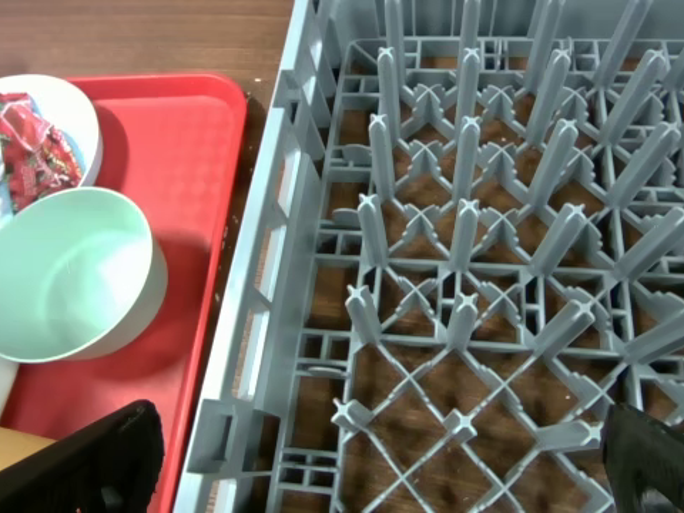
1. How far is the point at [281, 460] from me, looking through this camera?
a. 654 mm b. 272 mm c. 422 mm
b.
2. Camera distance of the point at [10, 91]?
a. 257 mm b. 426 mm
b.
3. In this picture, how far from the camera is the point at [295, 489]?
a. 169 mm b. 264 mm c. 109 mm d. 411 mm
b.
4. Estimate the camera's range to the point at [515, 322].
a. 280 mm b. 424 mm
a.
